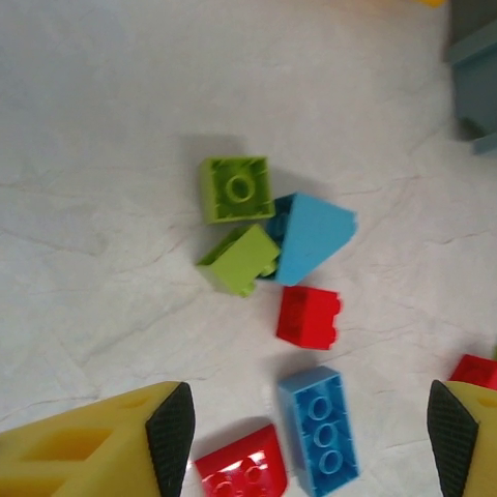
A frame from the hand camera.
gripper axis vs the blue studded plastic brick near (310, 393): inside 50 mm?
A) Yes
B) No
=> B
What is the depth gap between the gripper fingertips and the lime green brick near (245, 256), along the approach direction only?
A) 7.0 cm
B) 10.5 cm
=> B
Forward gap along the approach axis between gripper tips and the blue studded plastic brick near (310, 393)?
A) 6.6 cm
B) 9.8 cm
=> B
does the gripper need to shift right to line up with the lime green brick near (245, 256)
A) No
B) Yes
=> A
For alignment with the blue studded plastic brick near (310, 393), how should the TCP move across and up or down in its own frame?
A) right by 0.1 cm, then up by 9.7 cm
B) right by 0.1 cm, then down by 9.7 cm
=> B
